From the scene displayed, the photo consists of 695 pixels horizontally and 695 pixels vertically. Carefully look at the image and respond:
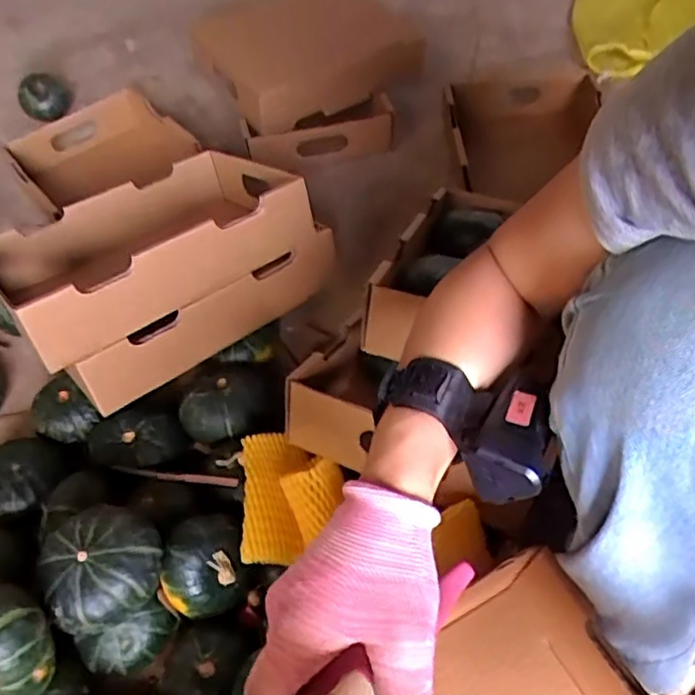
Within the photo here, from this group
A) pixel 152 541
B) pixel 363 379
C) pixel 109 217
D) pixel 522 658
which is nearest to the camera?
pixel 522 658

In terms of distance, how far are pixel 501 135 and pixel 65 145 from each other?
59.9cm

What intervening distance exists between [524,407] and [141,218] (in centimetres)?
54.1

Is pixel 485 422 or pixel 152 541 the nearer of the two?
pixel 485 422

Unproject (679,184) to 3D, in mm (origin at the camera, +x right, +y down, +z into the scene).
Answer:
(125, -61, 248)

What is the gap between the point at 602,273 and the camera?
0.996 feet

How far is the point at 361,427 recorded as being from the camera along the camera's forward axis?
525 mm

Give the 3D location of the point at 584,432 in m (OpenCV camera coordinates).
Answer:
(0.109, 0.039, 0.304)

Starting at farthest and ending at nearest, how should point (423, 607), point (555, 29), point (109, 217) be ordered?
point (555, 29), point (109, 217), point (423, 607)

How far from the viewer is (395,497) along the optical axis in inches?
12.33

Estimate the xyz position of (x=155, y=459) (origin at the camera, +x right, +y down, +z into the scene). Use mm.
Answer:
(-185, 107, 631)

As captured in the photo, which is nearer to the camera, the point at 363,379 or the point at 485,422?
the point at 485,422

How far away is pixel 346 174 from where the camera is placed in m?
0.94

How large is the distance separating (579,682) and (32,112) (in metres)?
0.99

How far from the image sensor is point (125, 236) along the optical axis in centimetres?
74.9

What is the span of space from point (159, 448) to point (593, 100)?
28.51 inches

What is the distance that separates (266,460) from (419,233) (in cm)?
26.6

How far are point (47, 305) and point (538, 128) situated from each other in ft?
2.18

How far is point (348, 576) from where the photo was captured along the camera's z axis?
298 mm

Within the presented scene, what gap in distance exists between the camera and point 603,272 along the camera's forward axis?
0.995ft

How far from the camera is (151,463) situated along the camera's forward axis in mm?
629

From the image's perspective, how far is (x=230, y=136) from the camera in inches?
41.12

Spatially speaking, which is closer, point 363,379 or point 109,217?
point 363,379
